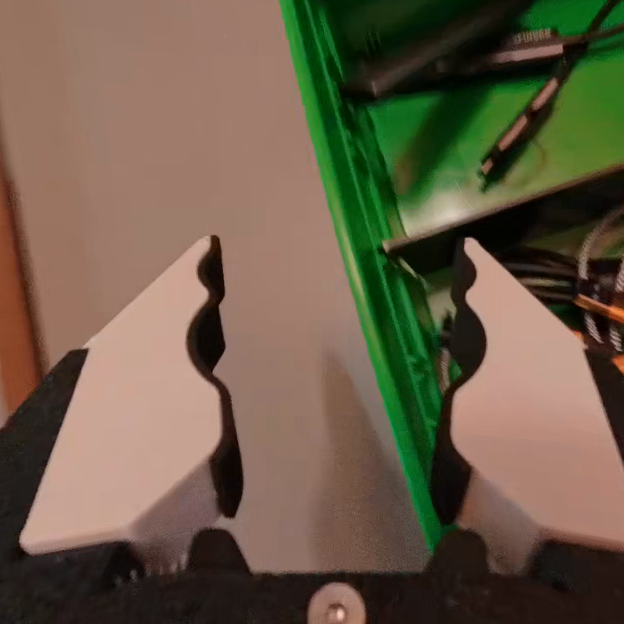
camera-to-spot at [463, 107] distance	25 centimetres
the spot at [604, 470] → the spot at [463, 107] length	23 centimetres
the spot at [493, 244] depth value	21 centimetres
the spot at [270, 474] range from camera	27 centimetres
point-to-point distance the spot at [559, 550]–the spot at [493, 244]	17 centimetres
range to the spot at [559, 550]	6 centimetres
